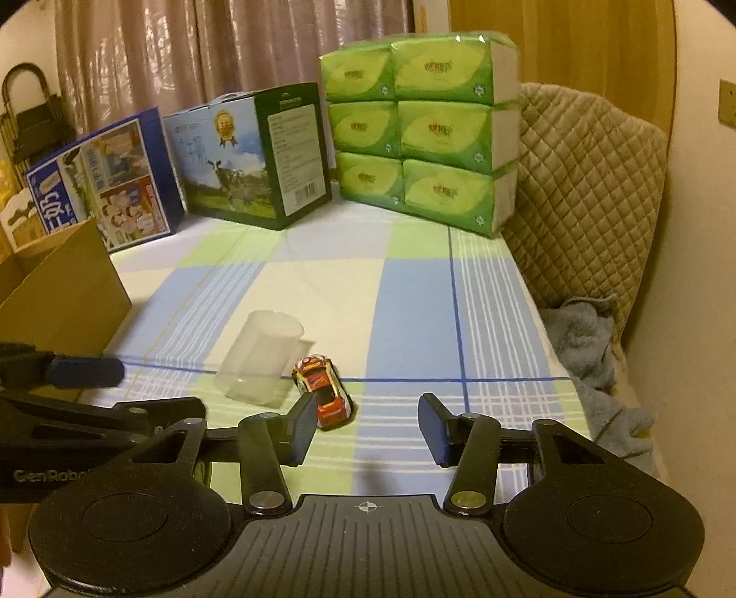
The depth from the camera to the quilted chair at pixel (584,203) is 514mm.
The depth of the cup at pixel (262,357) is 276mm.
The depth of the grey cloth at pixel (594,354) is 543mm.
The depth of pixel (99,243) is 300mm.
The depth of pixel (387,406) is 241mm.
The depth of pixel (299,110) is 415mm.
